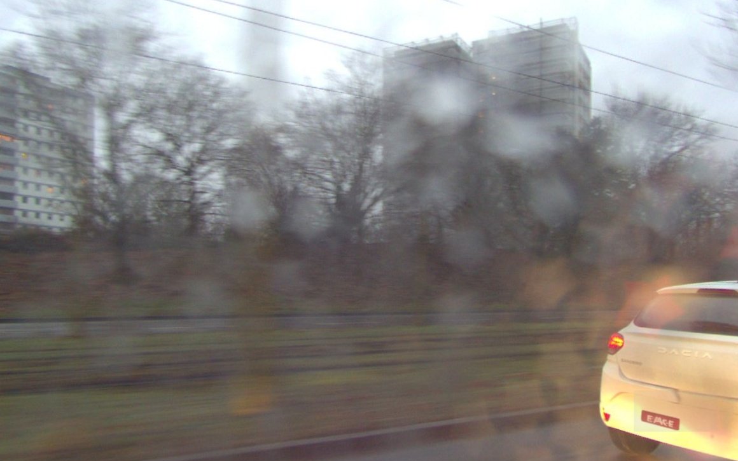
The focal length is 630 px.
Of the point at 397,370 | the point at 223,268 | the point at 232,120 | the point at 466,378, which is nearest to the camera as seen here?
the point at 232,120

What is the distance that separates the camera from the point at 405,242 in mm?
40054

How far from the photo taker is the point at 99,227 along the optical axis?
29029mm

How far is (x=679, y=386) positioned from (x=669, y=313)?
0.47m

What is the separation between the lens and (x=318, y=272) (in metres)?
31.8

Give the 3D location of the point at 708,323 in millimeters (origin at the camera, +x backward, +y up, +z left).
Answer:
(-4069, -573, -2136)

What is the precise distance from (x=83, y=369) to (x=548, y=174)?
3624 centimetres

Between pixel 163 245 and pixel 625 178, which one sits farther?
pixel 163 245

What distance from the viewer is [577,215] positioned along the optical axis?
49.1 m

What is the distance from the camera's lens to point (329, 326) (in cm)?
1612

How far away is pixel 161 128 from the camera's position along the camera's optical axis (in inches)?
1035

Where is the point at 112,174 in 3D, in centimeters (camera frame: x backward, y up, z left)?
(-2579, 224, 1072)

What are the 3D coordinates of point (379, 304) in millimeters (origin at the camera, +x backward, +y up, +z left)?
(-28419, -3230, -451)

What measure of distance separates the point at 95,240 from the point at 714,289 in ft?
95.8

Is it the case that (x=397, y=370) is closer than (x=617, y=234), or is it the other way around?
(x=397, y=370)

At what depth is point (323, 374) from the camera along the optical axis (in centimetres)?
813

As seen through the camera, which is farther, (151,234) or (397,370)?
(151,234)

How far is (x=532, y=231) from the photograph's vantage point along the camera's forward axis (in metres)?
39.8

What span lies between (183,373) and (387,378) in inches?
103

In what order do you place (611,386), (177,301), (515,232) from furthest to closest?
(515,232) > (177,301) > (611,386)

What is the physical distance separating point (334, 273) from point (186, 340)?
68.0ft

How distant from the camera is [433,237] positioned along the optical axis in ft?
142

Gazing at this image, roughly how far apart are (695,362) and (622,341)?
1.57 feet
